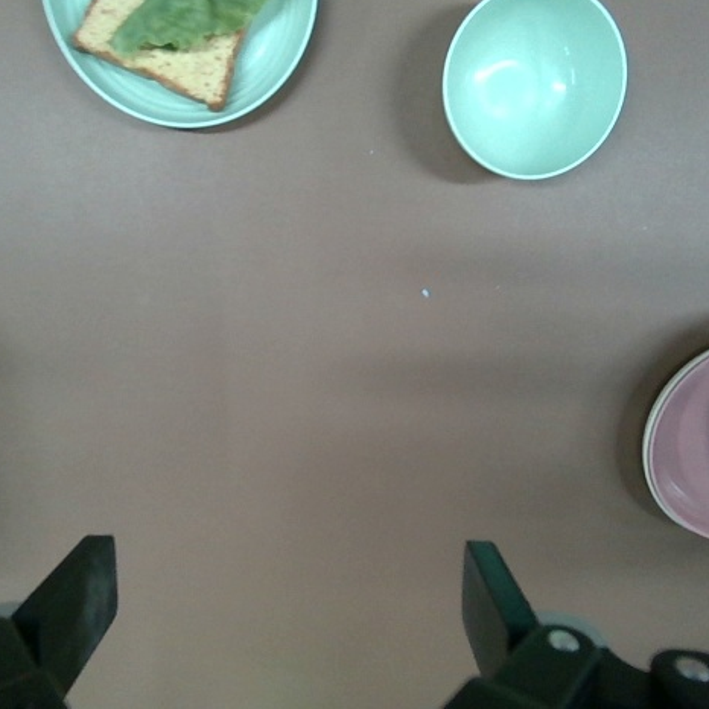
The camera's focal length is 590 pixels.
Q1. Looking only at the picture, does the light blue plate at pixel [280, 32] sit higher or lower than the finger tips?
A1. higher

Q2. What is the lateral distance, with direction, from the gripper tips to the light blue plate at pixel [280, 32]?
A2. 0.026 metres to the left

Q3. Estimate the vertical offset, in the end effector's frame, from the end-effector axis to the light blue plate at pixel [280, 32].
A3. 0.279 metres up

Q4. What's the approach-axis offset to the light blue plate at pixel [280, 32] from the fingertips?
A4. 0.310 metres

